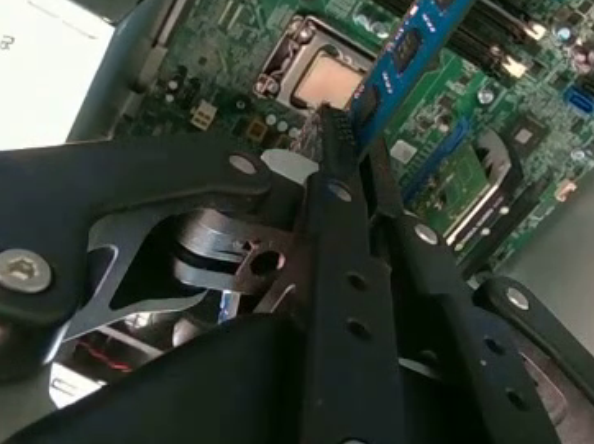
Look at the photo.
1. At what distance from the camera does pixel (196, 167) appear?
11.1 centimetres
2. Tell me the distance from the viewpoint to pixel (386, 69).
16.6 centimetres
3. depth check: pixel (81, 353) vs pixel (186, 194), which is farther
pixel (81, 353)
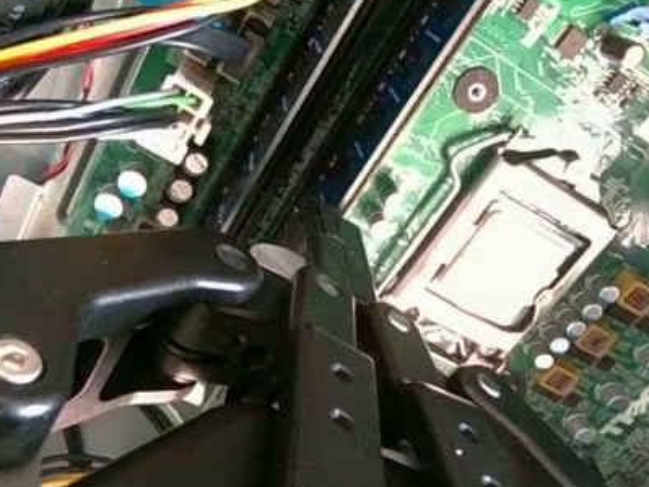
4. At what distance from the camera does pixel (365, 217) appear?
19.1 centimetres
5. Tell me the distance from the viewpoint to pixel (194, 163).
16.8 centimetres
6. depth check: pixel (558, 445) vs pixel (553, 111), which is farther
pixel (553, 111)
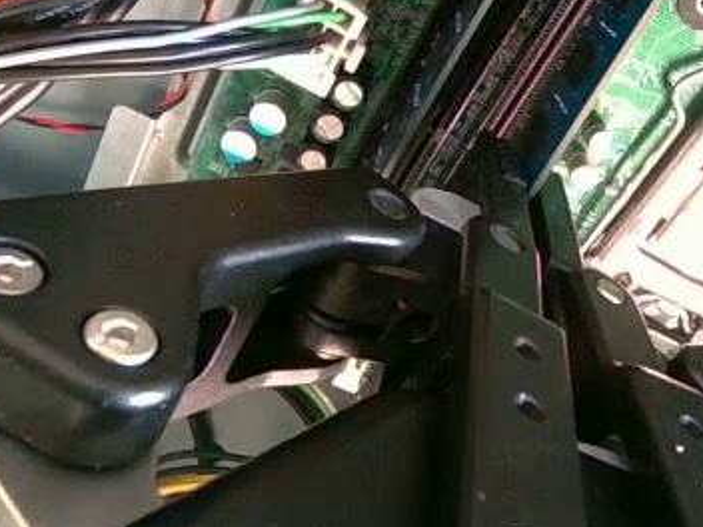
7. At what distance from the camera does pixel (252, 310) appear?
10.1 centimetres
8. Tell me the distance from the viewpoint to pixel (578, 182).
17.9 centimetres
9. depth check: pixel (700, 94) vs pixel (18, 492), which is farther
pixel (700, 94)
